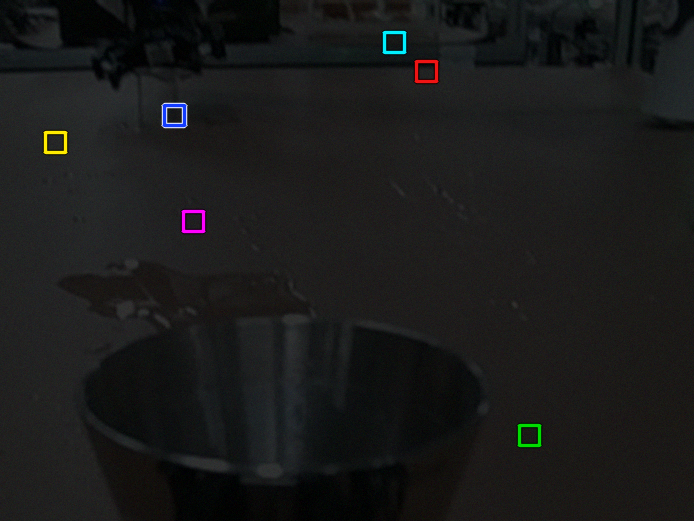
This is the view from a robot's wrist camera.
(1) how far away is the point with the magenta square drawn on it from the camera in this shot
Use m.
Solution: 0.72 m
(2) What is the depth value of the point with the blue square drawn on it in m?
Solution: 1.22 m
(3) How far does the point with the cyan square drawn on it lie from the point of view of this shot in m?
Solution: 2.43 m
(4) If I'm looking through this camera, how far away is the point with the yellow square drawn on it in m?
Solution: 1.05 m
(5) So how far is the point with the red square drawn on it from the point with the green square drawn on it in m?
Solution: 1.38 m
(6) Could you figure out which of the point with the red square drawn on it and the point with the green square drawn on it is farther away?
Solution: The point with the red square drawn on it
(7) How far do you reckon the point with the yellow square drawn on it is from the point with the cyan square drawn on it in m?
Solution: 1.48 m
